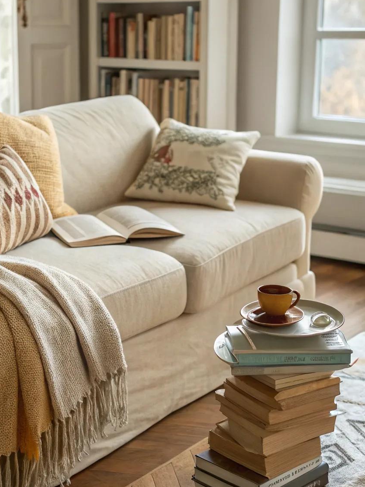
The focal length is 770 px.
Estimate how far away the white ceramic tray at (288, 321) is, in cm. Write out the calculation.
Edge pixels: (243, 322), (343, 315)
Actual size ~ 23.7 cm
Size in pixels = sqrt((343 - 243)**2 + (322 - 315)**2) = 100 px
Distance from the camera = focal length * actual size / size in pixels = 770 * 23.7 / 100 = 182.5 cm
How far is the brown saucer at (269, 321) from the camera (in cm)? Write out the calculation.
Edge pixels: (240, 310), (303, 317)
Actual size ~ 15.1 cm
Size in pixels = sqrt((303 - 240)**2 + (317 - 310)**2) = 63 px
Distance from the camera = focal length * actual size / size in pixels = 770 * 15.1 / 63 = 184.6 cm
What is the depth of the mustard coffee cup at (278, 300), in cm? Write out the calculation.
Edge pixels: (257, 297), (300, 297)
Actual size ~ 10.1 cm
Size in pixels = 300 - 257 = 43 px
Distance from the camera = focal length * actual size / size in pixels = 770 * 10.1 / 43 = 180.9 cm
